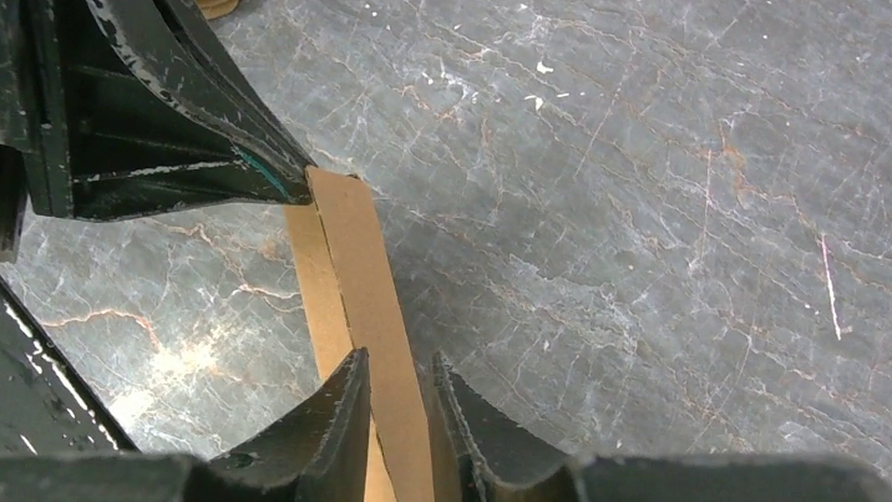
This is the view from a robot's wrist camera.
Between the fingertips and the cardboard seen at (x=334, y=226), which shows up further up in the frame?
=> the cardboard seen at (x=334, y=226)
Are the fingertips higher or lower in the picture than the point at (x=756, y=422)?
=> higher
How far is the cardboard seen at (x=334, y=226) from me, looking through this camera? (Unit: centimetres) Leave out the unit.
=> 19.5
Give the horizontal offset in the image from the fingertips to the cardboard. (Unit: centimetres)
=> 2.3 to the left
